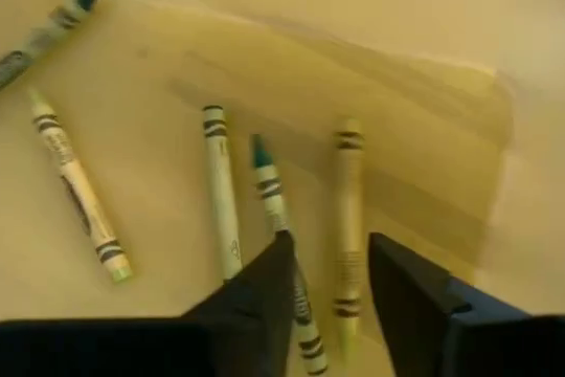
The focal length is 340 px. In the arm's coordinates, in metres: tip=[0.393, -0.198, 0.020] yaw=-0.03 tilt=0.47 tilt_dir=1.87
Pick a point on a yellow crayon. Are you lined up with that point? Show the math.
Yellow crayon: pixel (347, 209)
Spot straight below the gripper: (341, 240)
Gap right in the image ≈ 0.002 m
Gap up in the image ≈ 0.012 m
Image right, in the arm's axes = (cos(yaw), sin(yaw)) = (cos(-0.03), sin(-0.03)) = (1.000, -0.030)
Image up, in the arm's axes = (-sin(yaw), cos(yaw)) = (0.030, 1.000)
Move = gap right × image right + gap up × image up = 0.002 × (1.000, -0.030) + 0.012 × (0.030, 1.000) = (0.002, 0.012) m
Goal = tip + move = (0.393, -0.198) + (0.002, 0.012) = (0.395, -0.186) m
Length of the move = √(0.002² + 0.012²) = 0.012 m
Lined up (within 0.02 m)? 0.012 < 0.02, so yes
